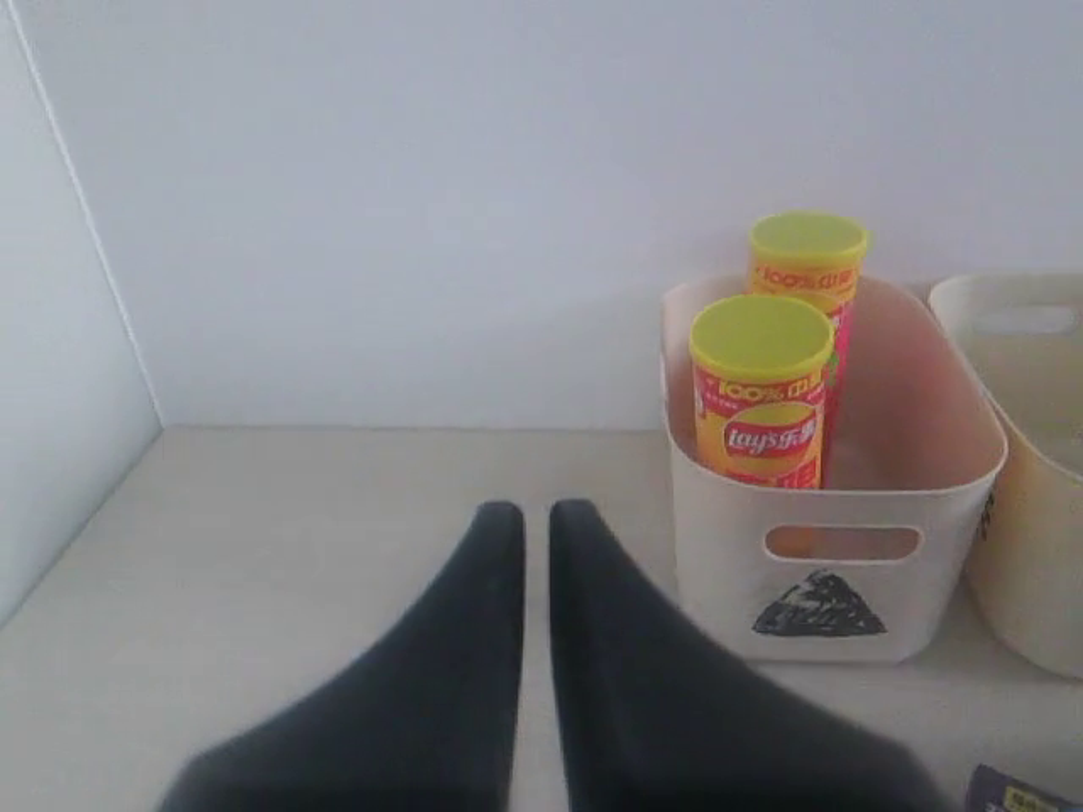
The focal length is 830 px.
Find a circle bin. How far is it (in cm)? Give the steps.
Location: (1017, 325)
Endpoints: (1006, 276), (1006, 643)
Size in pixels = 643 - 276 = 367 px
Real size ≈ 25.9 cm
Distance = focal length × real size / size in pixels = 830 × 25.9 / 367 = 58.6 cm
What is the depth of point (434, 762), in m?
0.055
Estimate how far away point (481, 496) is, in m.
0.660
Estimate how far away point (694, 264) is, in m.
0.633
